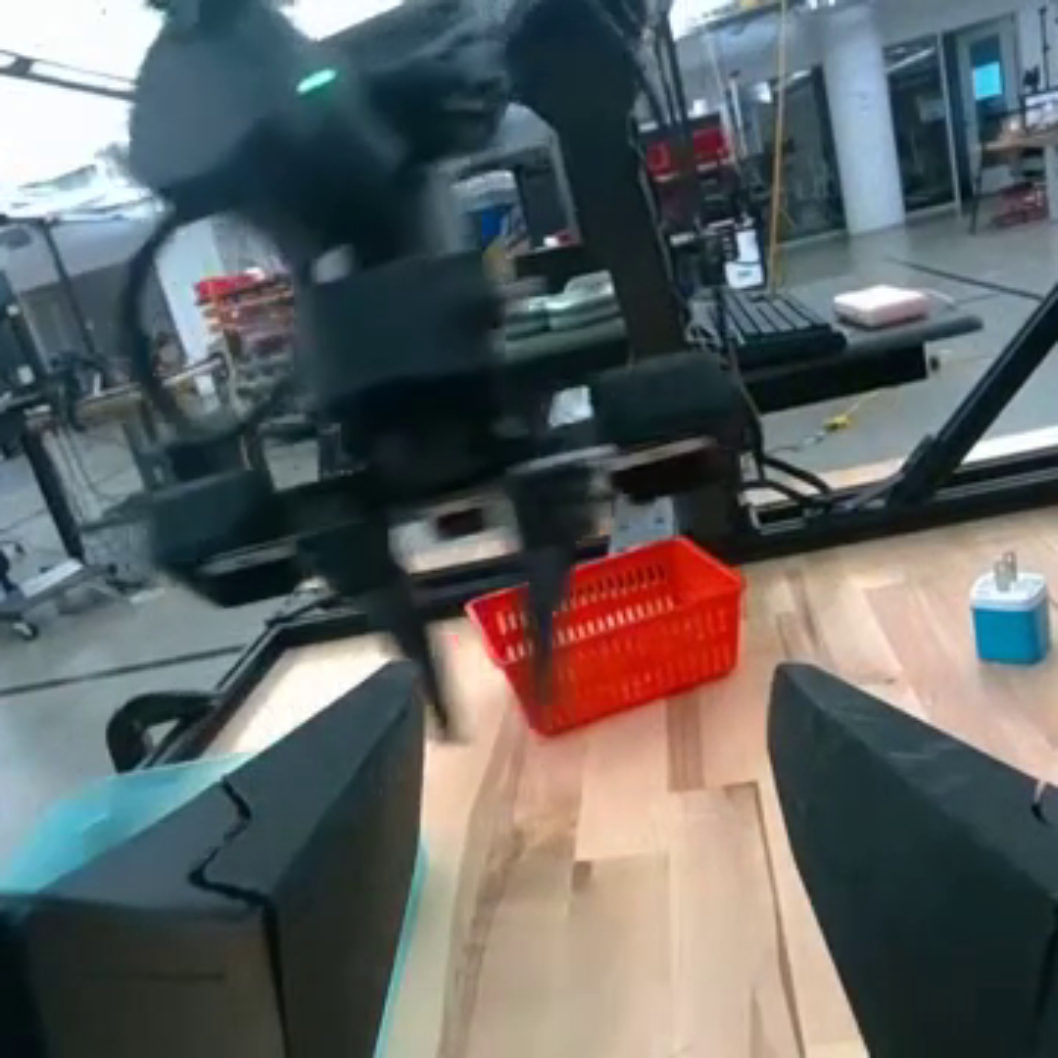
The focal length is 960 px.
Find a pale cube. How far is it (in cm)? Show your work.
Position in the image: (1009, 612)
Opposite edges: (1009, 553), (1009, 662)
Apparent size = 662 - 553 = 109 px
Real size ≈ 6.0 cm
Distance from the camera = focal length · real size / apparent size = 960 · 6.0 / 109 = 52.8 cm
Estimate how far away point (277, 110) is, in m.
0.27
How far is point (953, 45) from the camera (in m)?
4.32
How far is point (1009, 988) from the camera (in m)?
0.06
